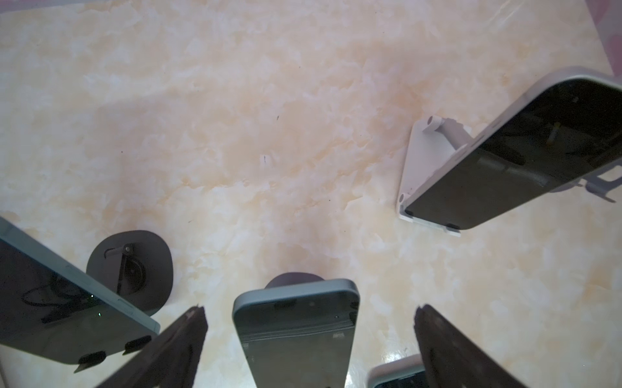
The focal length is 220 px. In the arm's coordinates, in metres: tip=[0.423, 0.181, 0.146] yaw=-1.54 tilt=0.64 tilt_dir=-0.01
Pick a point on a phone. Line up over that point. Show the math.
Phone: pixel (294, 324)
Spot straight below the gripper: (305, 304)
Offset right in the picture ≈ -0.005 m
Offset up in the picture ≈ -0.013 m
Picture right, in the arm's axes = (cos(yaw), sin(yaw)) = (cos(-1.54), sin(-1.54)) = (0.031, -1.000)
Picture up, in the arm's axes = (-sin(yaw), cos(yaw)) = (1.000, 0.031)
Move = offset right × picture right + offset up × picture up = -0.005 × (0.031, -1.000) + (-0.013) × (1.000, 0.031) = (-0.013, 0.005) m
New position = tip + move = (0.423, 0.181) + (-0.013, 0.005) = (0.410, 0.186) m
Length of the move = √((-0.013)² + 0.005²) = 0.014 m
Lined up before moving (within 0.02 m)? 0.014 < 0.02, so yes
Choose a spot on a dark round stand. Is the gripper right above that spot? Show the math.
Dark round stand: pixel (130, 262)
Spot straight below the gripper: (305, 304)
Offset right in the picture ≈ -0.167 m
Offset up in the picture ≈ 0.010 m
Picture right, in the arm's axes = (cos(yaw), sin(yaw)) = (cos(-1.54), sin(-1.54)) = (0.031, -1.000)
Picture up, in the arm's axes = (-sin(yaw), cos(yaw)) = (1.000, 0.031)
Move = offset right × picture right + offset up × picture up = -0.167 × (0.031, -1.000) + 0.010 × (1.000, 0.031) = (0.005, 0.167) m
New position = tip + move = (0.423, 0.181) + (0.005, 0.167) = (0.428, 0.348) m
Length of the move = √(0.005² + 0.167²) = 0.167 m
Lined up (within 0.02 m)? 0.167 ≥ 0.02, so no
